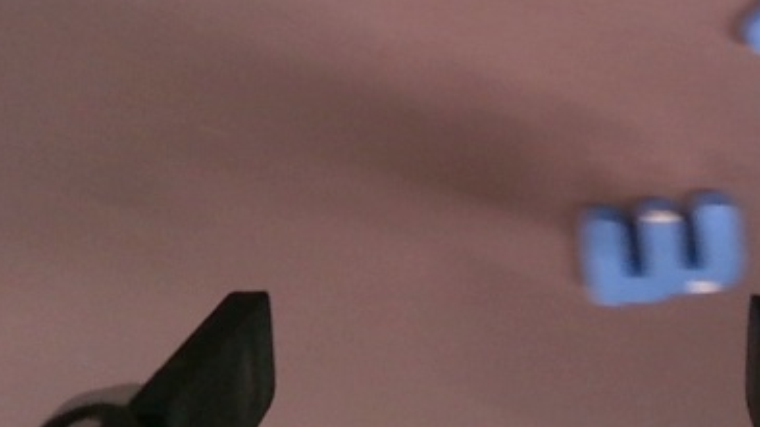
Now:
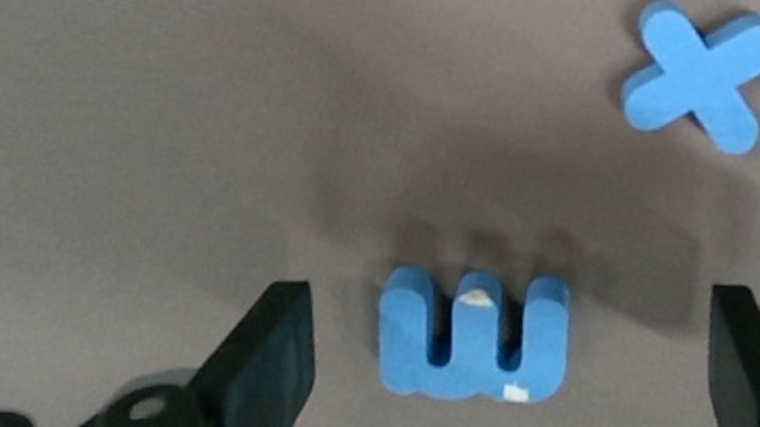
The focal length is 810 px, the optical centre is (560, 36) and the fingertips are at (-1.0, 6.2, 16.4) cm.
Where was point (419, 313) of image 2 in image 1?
[612, 239]
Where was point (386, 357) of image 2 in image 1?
[591, 279]
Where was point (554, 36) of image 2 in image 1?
out of view
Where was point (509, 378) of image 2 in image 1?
[697, 275]
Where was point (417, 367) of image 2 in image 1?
[620, 281]
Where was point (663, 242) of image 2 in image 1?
out of view
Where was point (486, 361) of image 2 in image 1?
[675, 265]
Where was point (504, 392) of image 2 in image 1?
[697, 287]
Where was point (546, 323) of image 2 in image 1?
[717, 226]
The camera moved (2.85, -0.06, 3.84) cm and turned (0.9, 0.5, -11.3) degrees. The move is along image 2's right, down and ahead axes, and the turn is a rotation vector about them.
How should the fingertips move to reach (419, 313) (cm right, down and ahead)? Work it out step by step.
Same point in image 1: (612, 239)
Lens distortion: small
Corrected for the turn = (612, 239) rotated by (-0.9, -0.5, 11.3) degrees = (563, 258)
Disparity in x = 563 - 419 = 144 px
Pixels from centre = 563 - 560 = 3 px
Depth = (focal length * move right - pixels from centre * move ahead) / disparity = (810 * 2.85 - 3 * 3.84) / 144 = (2308.5 - 11.52) / 144 = 2296.98 / 144 = 16.0 cm
Right of the camera = (x - centre x) * depth / focal length = (419 - 560) * 16.0 / 810 = -2.8 cm
Down from the camera = (y - centre y) * depth / focal length = (313 - 36) * 16.0 / 810 = 5.5 cm
From the fingertips = (right, down, depth) - fingertips = (-2.8, 5.5, 16.0) - (-1.0, 6.2, 16.4) = (-1.8, -0.7, -0.4) cm
Would closing now pinch that exact spot? yes
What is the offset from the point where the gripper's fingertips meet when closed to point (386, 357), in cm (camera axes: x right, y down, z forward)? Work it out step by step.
Same point in image 1: (591, 279)
Lens distortion: small
Corrected for the turn = (591, 279) rotated by (-0.9, -0.5, 11.3) degrees = (534, 294)
Disparity in x = 534 - 386 = 148 px
Pixels from centre = 534 - 560 = -26 px
Depth = (focal length * move right - pixels from centre * move ahead) / disparity = (810 * 2.85 - (-26) * 3.84) / 148 = (2308.5 - (-99.84)) / 148 = 2408.34 / 148 = 16.3 cm
Right of the camera = (x - centre x) * depth / focal length = (386 - 560) * 16.3 / 810 = -3.5 cm
Down from the camera = (y - centre y) * depth / focal length = (357 - 36) * 16.3 / 810 = 6.5 cm
From the fingertips = (right, down, depth) - fingertips = (-3.5, 6.5, 16.3) - (-1.0, 6.2, 16.4) = (-2.5, 0.3, -0.1) cm
Would closing now pinch that exact spot? maybe
